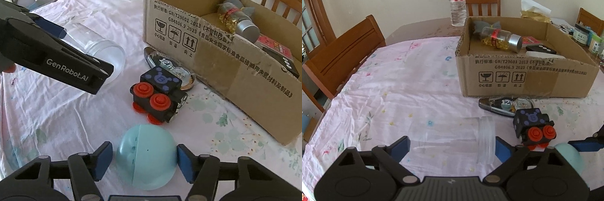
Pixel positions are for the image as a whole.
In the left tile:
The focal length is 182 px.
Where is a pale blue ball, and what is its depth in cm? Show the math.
Position in the image: (147, 157)
Opposite edges: (115, 157), (176, 157)
Size in the image = 176 - 115 = 61 px
Physical size: about 4.4 cm
Depth = focal length * physical size / size in the image = 182 * 4.4 / 61 = 13.1 cm
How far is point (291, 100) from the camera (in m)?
0.13
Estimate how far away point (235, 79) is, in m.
0.17
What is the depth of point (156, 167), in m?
0.12
